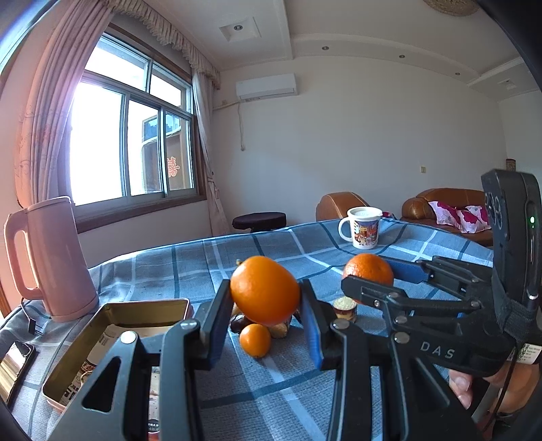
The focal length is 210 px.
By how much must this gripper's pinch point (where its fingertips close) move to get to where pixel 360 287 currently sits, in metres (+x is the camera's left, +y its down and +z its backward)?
(-0.070, 0.005, -0.006)

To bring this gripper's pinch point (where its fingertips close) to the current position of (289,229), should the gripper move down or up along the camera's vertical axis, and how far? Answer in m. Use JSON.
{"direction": "up", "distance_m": 0.042}

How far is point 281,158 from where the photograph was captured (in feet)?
8.142

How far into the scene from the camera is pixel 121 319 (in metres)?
0.243

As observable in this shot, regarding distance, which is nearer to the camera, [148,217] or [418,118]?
[148,217]

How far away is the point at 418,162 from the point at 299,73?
2009 mm

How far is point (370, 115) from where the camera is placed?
2141 mm

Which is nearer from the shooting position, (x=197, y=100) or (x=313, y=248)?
(x=313, y=248)

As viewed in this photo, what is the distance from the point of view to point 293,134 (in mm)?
2384

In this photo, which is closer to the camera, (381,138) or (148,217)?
(148,217)

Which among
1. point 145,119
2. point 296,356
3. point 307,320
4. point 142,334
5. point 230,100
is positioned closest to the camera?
point 307,320

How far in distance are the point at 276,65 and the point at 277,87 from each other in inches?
18.28

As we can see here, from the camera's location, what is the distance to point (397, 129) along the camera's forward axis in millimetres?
2110

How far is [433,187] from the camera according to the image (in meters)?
2.184

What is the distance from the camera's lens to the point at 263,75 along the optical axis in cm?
223.2

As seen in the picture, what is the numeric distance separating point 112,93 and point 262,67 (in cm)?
206.0

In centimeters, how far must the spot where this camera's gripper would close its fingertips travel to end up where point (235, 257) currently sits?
35.4

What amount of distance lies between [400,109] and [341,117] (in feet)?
3.107

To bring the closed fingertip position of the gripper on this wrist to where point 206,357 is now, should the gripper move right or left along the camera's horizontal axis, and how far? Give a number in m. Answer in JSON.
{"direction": "left", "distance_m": 0.021}

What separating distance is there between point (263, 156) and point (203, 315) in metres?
2.622

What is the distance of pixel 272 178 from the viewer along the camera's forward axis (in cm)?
255.7

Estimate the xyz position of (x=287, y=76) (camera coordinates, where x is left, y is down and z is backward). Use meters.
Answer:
(-0.285, -1.975, -2.086)

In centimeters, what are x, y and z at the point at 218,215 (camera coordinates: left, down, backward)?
(56.6, -20.6, -246.6)

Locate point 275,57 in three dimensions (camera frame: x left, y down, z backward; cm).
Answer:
(-13.9, -238.8, -207.9)

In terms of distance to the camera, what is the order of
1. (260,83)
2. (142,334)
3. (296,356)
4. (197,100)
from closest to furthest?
(296,356), (142,334), (197,100), (260,83)

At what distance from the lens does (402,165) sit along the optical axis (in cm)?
221.7

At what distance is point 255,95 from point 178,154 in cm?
125.3
